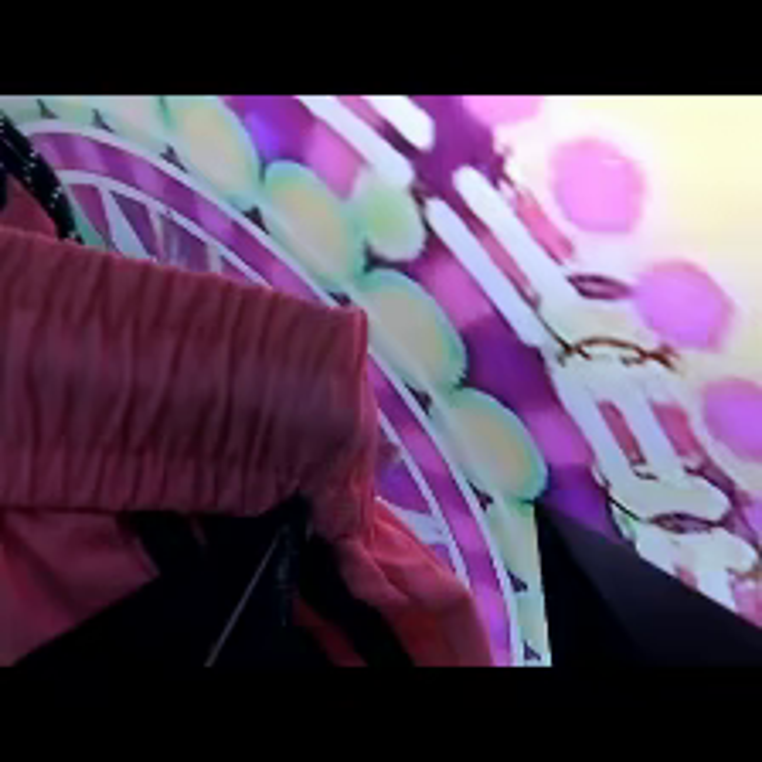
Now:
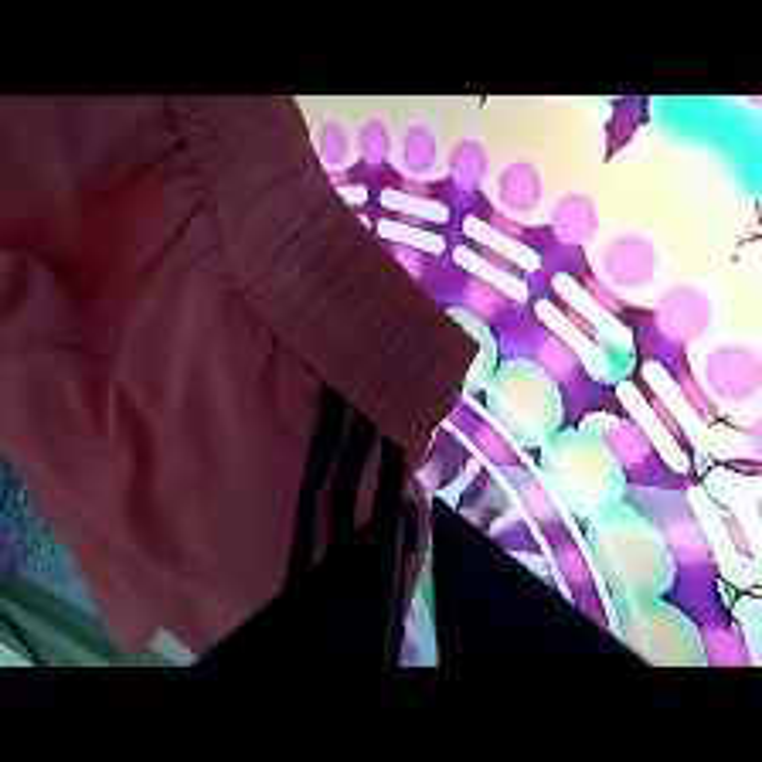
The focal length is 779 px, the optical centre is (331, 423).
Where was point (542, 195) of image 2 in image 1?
out of view
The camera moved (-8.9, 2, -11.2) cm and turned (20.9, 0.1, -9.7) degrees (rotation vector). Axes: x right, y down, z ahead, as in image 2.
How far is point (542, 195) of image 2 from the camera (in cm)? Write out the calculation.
In image 1: out of view, so can't triangulate
Depth by eye ≈ 27.1 cm
